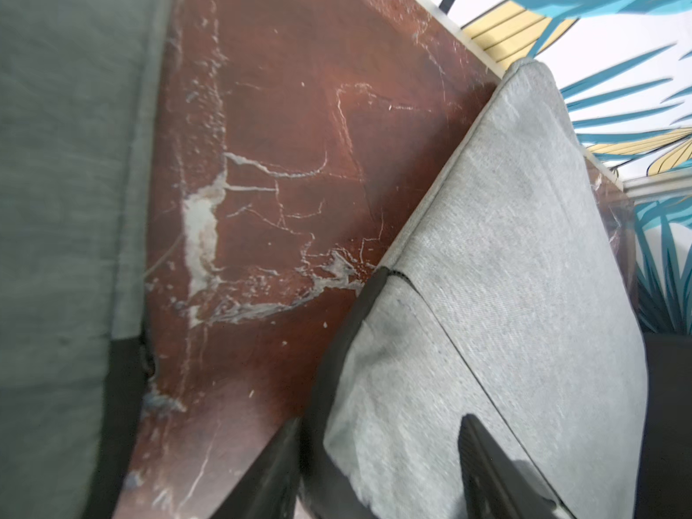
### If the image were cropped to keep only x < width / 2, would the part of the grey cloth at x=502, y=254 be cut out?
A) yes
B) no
A)

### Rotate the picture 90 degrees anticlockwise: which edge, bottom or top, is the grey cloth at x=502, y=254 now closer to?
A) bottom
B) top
B)

